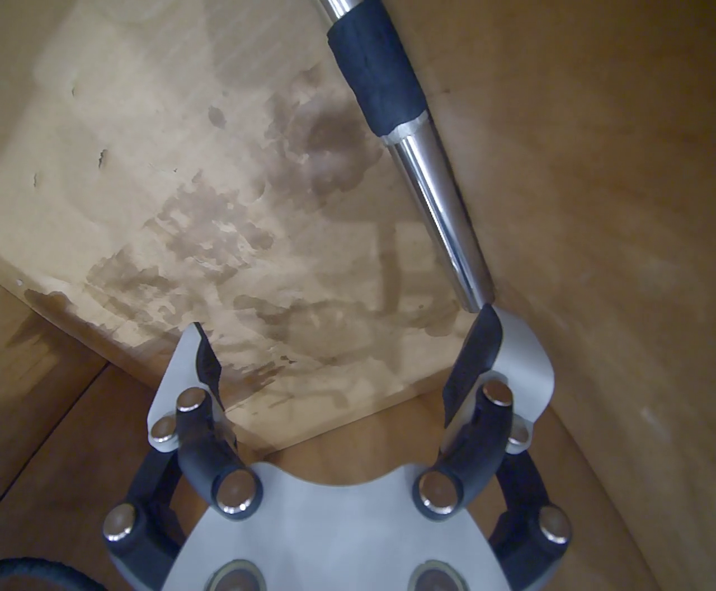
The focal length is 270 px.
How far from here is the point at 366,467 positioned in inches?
7.19

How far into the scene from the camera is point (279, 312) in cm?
15.0

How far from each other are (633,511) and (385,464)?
124 mm

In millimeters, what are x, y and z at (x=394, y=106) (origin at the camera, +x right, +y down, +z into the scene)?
(15, -66, 89)

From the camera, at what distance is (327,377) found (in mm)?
183

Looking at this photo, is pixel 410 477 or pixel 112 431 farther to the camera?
pixel 112 431

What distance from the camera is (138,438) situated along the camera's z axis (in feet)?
0.56

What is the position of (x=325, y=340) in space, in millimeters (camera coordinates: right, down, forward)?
(-15, 25, 164)

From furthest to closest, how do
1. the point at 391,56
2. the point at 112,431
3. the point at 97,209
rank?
1. the point at 112,431
2. the point at 97,209
3. the point at 391,56

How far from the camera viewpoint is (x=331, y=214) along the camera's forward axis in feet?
0.39

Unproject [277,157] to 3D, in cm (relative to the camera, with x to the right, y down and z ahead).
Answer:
(-2.9, -5.6, 10.6)

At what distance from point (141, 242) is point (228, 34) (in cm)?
9.4

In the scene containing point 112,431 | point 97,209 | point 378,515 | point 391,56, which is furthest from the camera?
point 112,431

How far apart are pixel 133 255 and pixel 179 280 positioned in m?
0.02

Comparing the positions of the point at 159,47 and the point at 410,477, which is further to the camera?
the point at 159,47

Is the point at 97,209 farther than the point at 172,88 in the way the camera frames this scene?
Yes

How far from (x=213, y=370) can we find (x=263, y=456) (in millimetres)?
185

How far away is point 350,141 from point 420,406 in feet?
0.56

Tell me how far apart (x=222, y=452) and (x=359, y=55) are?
0.12 meters

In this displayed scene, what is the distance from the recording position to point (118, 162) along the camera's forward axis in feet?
0.34

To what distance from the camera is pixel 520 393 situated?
0.08m

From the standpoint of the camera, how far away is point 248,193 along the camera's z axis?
0.11 m

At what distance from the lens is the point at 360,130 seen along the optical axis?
0.10m
